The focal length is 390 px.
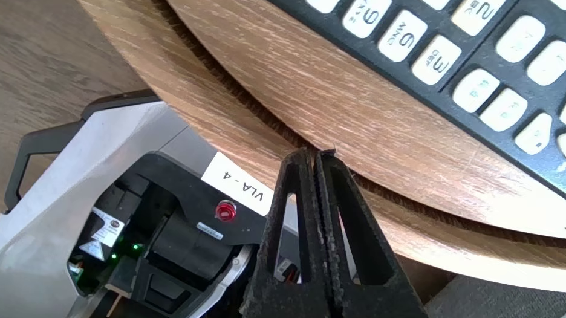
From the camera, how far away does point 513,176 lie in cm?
13.4

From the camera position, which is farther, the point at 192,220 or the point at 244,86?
the point at 192,220

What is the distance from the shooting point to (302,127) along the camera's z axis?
0.14 metres

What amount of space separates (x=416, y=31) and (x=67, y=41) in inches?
29.86

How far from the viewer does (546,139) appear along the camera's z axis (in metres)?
0.11

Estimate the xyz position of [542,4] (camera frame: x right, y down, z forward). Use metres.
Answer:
(0.060, -0.036, 0.093)

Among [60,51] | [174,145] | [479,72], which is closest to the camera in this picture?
[479,72]

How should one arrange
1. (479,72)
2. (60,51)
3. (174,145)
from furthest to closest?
(60,51) → (174,145) → (479,72)

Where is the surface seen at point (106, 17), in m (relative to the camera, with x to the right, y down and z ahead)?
(-0.052, -0.041, 0.114)

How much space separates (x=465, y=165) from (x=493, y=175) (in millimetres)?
10

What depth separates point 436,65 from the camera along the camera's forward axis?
10.0 cm

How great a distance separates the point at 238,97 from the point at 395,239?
75 mm

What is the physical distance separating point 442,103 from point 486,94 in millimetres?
11

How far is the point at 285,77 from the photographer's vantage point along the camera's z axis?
12.5 centimetres

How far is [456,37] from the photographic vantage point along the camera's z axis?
96 mm

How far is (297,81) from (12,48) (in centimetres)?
79.8

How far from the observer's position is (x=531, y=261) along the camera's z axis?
0.462 feet

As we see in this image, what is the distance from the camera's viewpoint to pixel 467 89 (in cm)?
10.2

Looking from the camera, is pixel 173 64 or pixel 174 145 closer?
pixel 173 64

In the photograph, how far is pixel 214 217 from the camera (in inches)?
21.83

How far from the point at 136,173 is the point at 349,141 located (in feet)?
1.51

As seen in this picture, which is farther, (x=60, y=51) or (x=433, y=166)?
(x=60, y=51)

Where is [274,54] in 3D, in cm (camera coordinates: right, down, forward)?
(-0.3, -3.2, 12.1)
